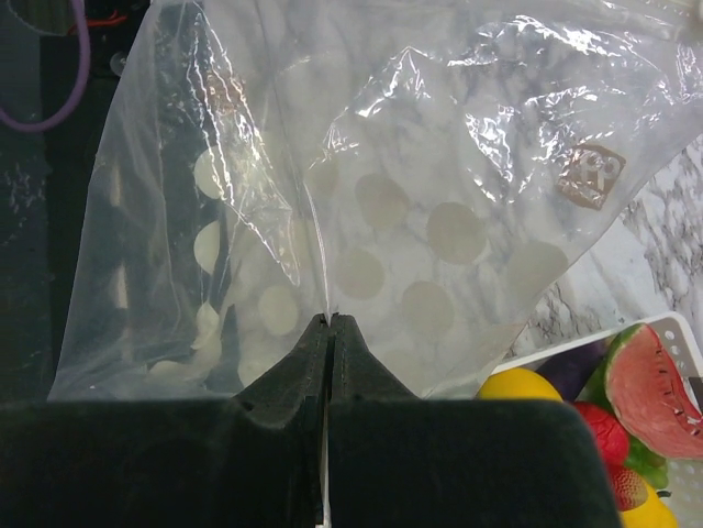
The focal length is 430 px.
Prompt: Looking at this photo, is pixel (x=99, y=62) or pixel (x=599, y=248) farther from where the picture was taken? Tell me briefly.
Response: My answer is pixel (x=599, y=248).

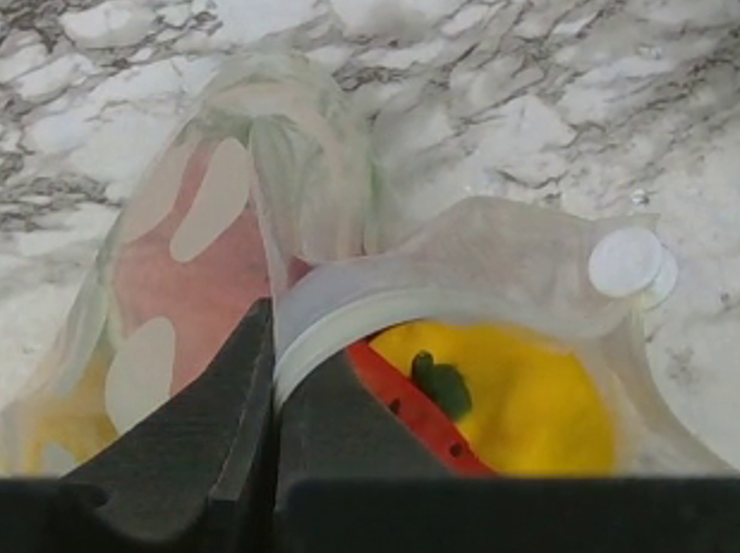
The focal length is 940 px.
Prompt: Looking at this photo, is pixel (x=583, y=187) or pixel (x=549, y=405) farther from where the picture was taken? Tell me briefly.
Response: My answer is pixel (x=583, y=187).

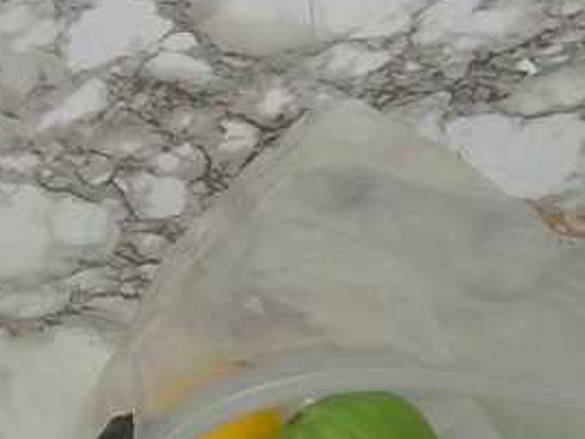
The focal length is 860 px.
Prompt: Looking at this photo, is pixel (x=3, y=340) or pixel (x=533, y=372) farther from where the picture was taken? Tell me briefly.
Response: My answer is pixel (x=3, y=340).

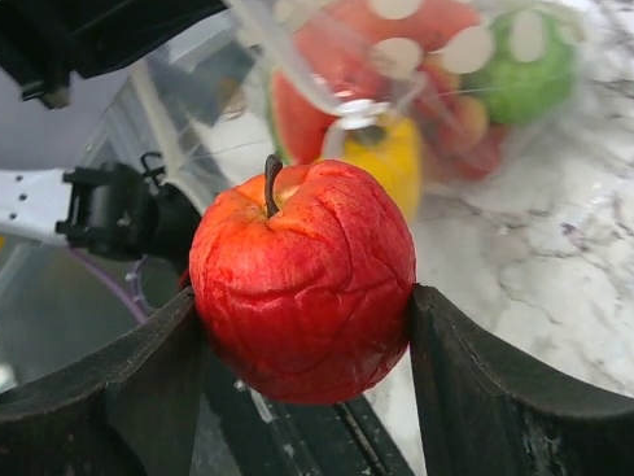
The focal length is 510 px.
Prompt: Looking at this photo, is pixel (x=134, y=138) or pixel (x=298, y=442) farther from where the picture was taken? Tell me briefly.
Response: My answer is pixel (x=134, y=138).

